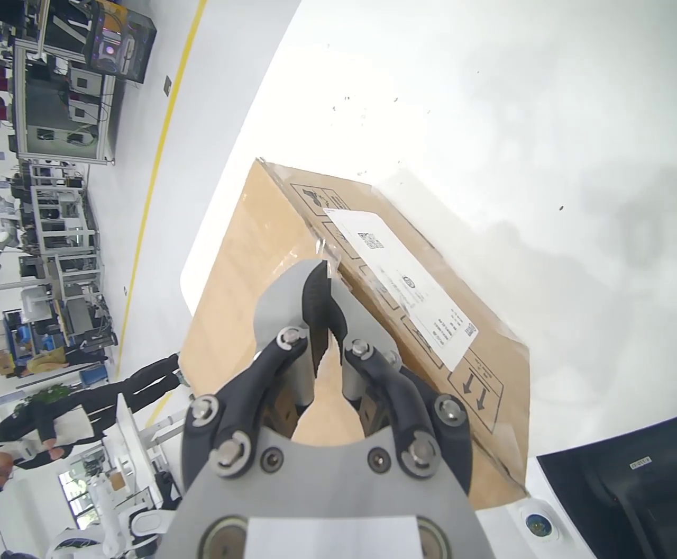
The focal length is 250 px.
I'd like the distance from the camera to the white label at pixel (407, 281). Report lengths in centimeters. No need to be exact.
18 cm

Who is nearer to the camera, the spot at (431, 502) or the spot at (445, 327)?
the spot at (431, 502)

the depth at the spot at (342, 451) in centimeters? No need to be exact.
6 cm

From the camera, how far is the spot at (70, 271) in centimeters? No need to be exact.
390 cm

